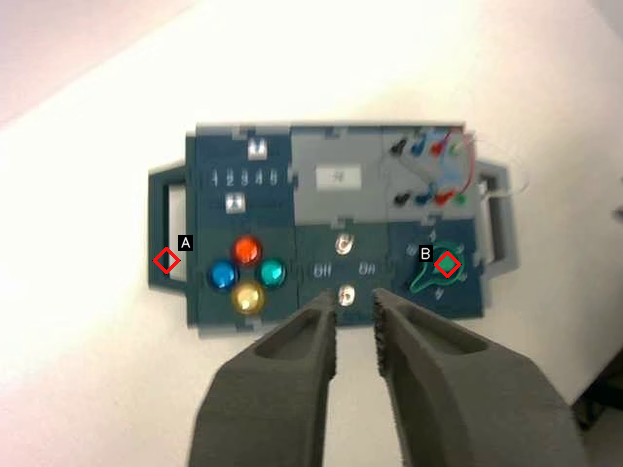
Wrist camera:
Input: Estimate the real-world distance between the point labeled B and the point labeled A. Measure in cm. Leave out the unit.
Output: 28.9
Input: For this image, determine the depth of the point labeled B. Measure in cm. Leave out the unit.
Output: 43.0
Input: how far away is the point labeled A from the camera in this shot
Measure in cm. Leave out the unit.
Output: 43.9
